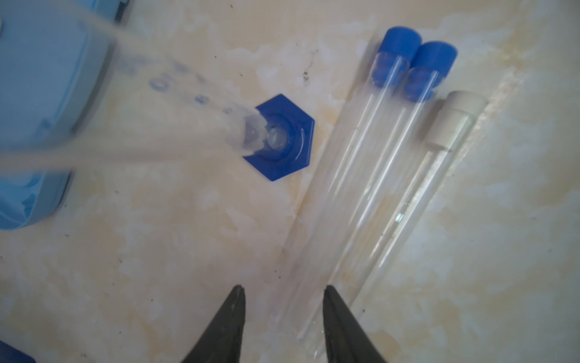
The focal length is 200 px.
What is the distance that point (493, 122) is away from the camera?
0.313 ft

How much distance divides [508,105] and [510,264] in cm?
7.3

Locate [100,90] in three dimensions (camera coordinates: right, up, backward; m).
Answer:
(-0.117, 0.054, -0.130)

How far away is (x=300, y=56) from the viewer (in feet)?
0.353

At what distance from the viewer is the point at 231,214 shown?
0.416ft

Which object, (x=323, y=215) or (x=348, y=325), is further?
(x=323, y=215)

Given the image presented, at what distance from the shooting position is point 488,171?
9.8 centimetres

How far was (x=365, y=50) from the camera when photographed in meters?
0.102

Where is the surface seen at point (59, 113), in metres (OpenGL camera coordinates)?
(-0.148, 0.042, -0.134)

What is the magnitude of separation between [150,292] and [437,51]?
0.701 ft

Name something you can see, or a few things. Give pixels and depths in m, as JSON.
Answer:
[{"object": "table", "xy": [156, 251], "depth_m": 0.141}, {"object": "cylinder", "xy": [279, 138], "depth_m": 0.108}]

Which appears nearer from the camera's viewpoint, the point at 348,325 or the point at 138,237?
the point at 348,325

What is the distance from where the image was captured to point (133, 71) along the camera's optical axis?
12.7cm

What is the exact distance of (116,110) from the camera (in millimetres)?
133

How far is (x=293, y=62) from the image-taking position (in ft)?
0.357

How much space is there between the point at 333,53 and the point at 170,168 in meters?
0.115

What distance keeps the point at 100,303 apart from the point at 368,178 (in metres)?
0.215

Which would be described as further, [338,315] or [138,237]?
[138,237]
